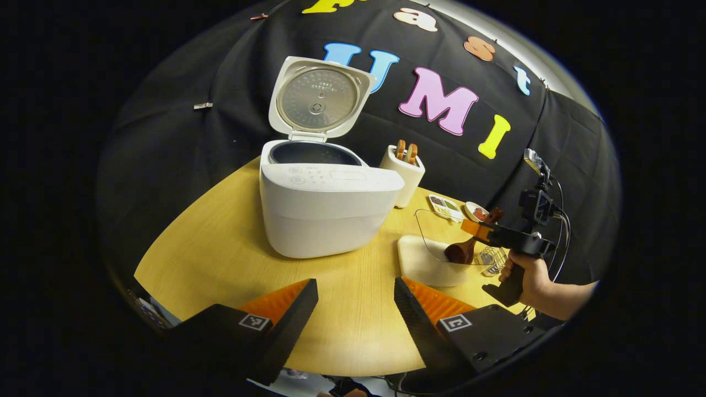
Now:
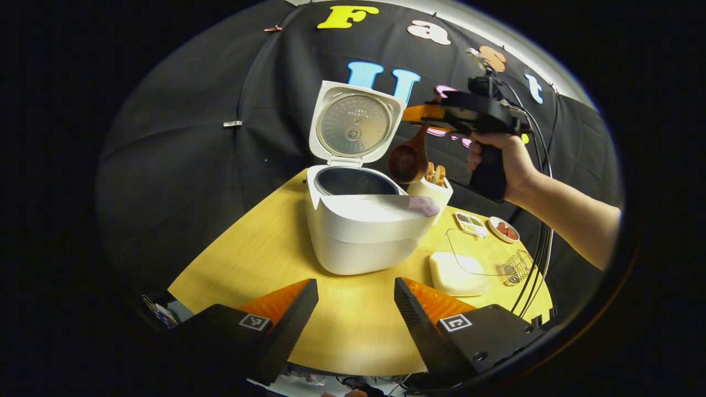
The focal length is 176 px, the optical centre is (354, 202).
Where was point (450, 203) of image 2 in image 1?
[422, 184]
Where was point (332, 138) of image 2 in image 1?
[293, 112]
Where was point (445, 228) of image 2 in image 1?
[415, 209]
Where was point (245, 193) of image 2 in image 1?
[213, 176]
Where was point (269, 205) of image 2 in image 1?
[228, 185]
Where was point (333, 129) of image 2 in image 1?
[295, 102]
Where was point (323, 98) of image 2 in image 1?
[285, 72]
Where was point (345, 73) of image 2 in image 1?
[321, 54]
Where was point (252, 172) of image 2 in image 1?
[219, 154]
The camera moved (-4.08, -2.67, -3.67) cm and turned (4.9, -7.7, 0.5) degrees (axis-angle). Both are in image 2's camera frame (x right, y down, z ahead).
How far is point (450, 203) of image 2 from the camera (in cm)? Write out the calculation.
Same point in image 1: (422, 184)
Lens distortion: too large to triangulate
Estimated depth ≈ 84.9 cm
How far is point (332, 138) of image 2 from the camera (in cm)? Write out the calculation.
Same point in image 1: (293, 112)
Lens distortion: too large to triangulate
Estimated depth ≈ 44.3 cm
